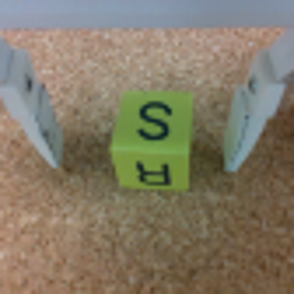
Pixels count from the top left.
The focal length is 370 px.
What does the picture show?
A yellow-green cube with dark letters sits on a speckled brown, cork-like surface between two whitish gripper fingers.
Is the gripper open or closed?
It's open.
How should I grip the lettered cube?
Center the fingers around it and close them gently on its left and right sides.
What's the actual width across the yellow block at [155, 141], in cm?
about 3.3 cm
